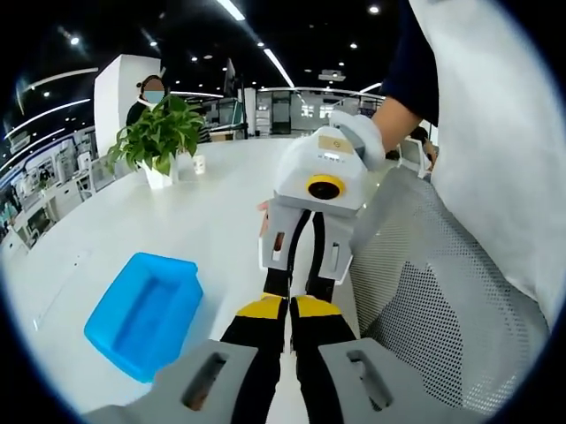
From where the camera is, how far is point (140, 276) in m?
0.21

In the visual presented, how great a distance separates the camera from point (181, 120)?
0.50 metres

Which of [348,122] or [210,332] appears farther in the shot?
[210,332]

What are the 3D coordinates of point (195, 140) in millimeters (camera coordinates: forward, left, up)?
(580, 327, 263)

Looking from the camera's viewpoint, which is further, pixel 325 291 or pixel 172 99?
pixel 172 99

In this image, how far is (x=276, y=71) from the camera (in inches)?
163.42

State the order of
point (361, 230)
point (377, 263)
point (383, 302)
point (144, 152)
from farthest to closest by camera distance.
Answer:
1. point (144, 152)
2. point (361, 230)
3. point (377, 263)
4. point (383, 302)

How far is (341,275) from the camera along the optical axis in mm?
149

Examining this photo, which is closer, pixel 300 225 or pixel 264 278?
pixel 300 225

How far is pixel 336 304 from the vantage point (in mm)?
214

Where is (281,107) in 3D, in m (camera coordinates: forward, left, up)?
(5.017, 0.150, 3.201)

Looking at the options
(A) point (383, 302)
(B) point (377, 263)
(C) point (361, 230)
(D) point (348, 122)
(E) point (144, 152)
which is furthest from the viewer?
(E) point (144, 152)

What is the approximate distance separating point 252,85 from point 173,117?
5408 millimetres

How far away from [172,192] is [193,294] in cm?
47.8

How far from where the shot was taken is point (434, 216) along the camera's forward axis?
17.8 cm

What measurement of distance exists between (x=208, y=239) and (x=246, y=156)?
73.0 centimetres

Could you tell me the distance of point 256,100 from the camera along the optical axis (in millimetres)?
4845

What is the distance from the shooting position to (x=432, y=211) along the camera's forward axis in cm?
18.2

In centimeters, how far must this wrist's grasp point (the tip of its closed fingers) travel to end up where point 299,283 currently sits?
14.0

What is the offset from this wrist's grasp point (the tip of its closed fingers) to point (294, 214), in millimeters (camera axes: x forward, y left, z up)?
(52, -3, 57)

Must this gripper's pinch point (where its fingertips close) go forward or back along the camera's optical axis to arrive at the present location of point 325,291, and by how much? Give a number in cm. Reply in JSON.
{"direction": "forward", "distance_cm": 2.9}

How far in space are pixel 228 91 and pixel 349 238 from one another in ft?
6.22

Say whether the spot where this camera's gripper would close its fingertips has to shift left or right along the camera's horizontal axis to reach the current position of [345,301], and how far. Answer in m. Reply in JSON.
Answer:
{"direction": "right", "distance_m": 0.073}

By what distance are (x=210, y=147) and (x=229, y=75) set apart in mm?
810

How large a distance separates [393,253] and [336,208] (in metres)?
0.14

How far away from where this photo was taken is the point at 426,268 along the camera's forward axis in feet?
0.54

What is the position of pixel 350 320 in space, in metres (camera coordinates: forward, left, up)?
(0.191, -0.078, -0.131)
